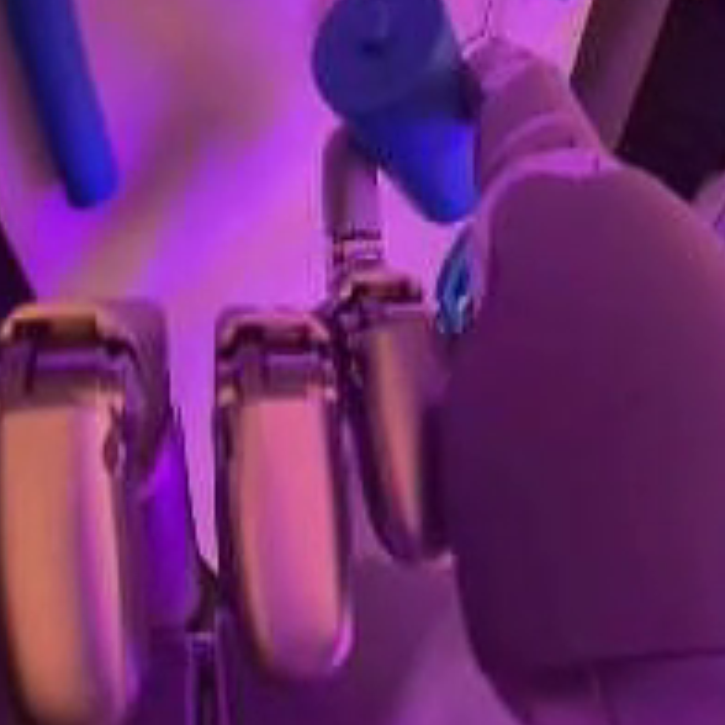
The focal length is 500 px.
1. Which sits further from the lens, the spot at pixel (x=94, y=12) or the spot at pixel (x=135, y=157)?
The spot at pixel (x=135, y=157)
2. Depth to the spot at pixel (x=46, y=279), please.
12.5 centimeters
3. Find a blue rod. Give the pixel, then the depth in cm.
(x=53, y=68), 8.5 centimeters
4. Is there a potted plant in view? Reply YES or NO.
NO
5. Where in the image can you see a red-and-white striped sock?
Can't see any red-and-white striped sock
